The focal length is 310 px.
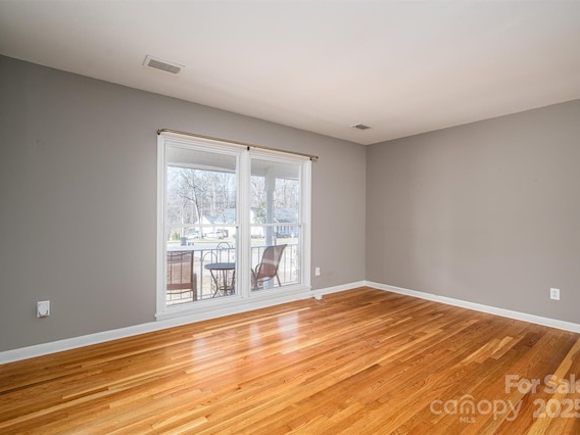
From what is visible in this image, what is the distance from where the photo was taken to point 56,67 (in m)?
2.72

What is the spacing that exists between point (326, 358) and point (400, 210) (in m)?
3.11

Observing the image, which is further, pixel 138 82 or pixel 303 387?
pixel 138 82

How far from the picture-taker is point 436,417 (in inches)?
76.4

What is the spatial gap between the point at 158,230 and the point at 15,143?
138 cm

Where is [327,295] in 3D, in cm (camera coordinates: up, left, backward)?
(-122, -58, -486)

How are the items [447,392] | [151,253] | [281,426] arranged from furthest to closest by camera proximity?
[151,253] → [447,392] → [281,426]

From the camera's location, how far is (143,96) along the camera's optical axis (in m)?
3.21

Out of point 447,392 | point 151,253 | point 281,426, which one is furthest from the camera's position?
point 151,253

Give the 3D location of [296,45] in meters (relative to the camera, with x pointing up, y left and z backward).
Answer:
(1.31, -0.05, -2.37)

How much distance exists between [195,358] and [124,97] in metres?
2.60

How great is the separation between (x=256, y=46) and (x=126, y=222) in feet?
6.81

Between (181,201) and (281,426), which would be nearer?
(281,426)

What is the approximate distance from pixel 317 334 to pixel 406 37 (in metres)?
2.77

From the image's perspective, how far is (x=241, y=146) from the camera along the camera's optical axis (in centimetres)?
394

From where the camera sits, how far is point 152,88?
10.4ft

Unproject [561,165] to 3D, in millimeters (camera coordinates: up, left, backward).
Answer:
(577, -3027, -3545)

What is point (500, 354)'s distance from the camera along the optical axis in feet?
9.30

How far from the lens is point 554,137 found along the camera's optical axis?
3586 mm

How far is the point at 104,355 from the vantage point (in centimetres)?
266

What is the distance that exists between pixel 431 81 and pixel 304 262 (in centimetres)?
286

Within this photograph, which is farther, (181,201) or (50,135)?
(181,201)

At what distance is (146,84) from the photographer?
305cm
